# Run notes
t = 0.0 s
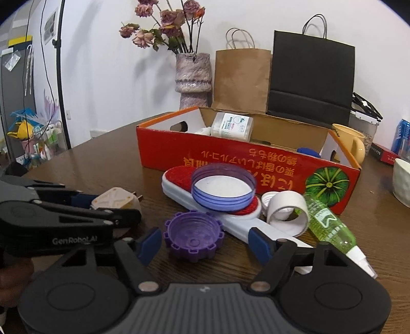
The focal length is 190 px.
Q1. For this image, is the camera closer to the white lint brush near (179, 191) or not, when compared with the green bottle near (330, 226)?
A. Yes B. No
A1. B.

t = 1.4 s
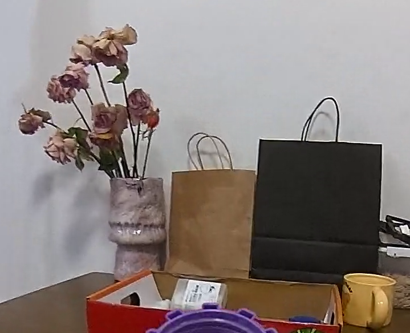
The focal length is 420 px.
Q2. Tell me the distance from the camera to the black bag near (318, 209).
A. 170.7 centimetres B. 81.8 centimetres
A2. B.

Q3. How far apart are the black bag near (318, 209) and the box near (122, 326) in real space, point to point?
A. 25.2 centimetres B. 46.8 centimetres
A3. B.

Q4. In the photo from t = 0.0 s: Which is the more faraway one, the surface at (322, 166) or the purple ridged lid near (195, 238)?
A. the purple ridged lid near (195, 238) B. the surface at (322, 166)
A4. B.

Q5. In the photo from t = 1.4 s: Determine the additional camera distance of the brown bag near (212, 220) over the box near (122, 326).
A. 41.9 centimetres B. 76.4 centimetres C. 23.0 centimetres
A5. A.

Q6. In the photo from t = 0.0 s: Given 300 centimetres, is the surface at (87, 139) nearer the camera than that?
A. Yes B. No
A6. A.

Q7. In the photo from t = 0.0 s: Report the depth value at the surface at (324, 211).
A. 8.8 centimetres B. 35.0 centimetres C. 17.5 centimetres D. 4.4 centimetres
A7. C.

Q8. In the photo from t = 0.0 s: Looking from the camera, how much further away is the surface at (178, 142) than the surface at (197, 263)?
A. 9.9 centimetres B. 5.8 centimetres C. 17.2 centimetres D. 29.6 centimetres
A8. A.

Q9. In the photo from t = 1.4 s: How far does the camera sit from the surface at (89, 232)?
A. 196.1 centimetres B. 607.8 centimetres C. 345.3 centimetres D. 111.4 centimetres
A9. D.

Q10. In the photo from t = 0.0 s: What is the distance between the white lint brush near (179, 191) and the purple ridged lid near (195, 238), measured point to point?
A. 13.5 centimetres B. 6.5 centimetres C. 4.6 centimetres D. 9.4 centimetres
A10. B.

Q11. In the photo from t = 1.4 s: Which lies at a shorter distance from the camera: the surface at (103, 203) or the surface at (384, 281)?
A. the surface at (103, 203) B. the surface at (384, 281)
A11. B.

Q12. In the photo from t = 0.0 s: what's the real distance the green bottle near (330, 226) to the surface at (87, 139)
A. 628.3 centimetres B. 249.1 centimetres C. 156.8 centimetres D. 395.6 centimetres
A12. C.

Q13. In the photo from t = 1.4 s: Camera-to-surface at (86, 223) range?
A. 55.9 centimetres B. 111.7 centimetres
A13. B.

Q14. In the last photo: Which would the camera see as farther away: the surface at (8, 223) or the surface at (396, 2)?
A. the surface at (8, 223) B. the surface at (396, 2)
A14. A.

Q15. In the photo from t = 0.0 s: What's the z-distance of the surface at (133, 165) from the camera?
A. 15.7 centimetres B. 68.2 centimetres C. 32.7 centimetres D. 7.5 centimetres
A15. C.

